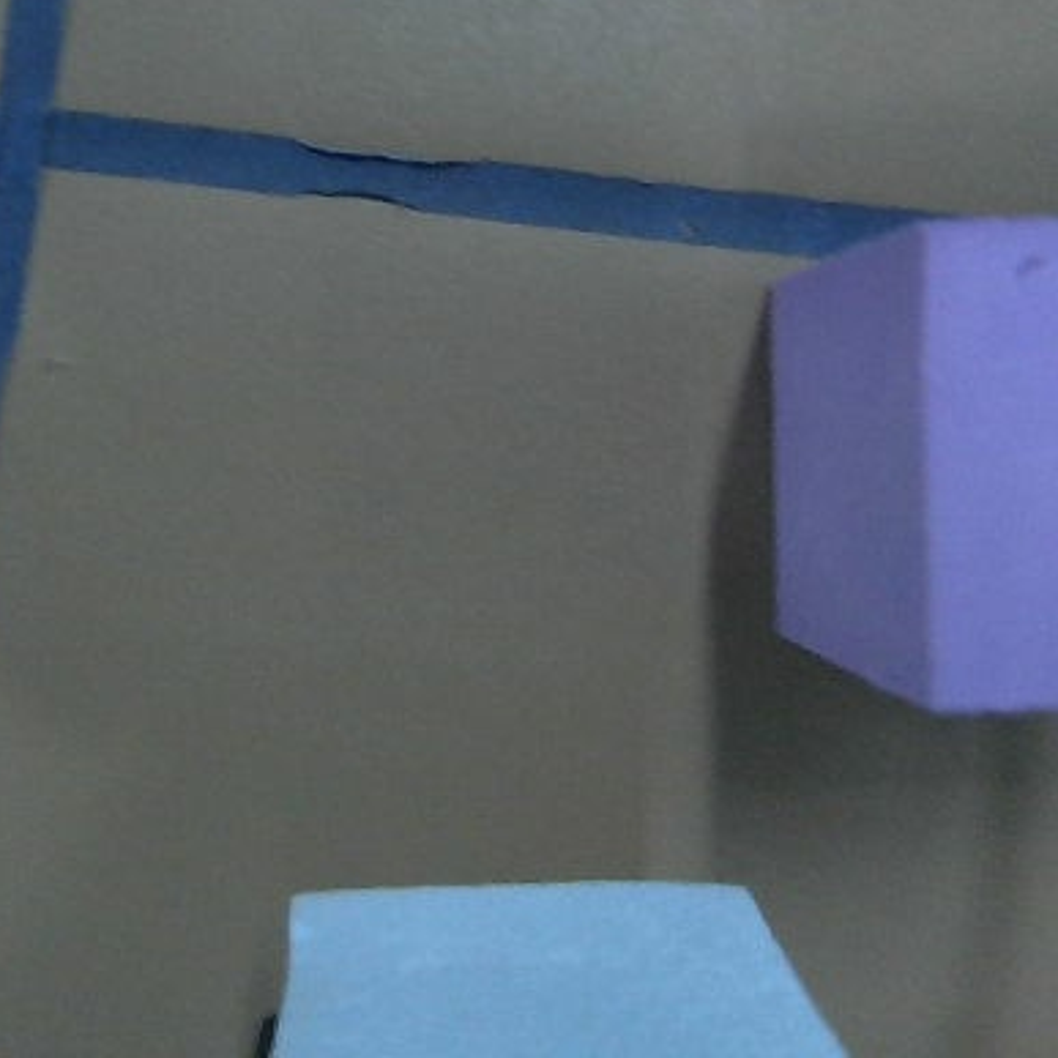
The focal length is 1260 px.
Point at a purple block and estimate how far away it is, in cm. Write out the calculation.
Location: (1026, 408)
Opposite edges: (1026, 220), (1026, 709)
Span in pixels = 709 - 220 = 489 px
Real span ≈ 6.0 cm
Depth = focal length · real span / span in pixels = 1260 · 6.0 / 489 = 15.5 cm
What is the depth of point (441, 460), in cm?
21.2
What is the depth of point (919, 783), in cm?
21.4
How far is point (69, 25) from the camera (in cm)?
21.2
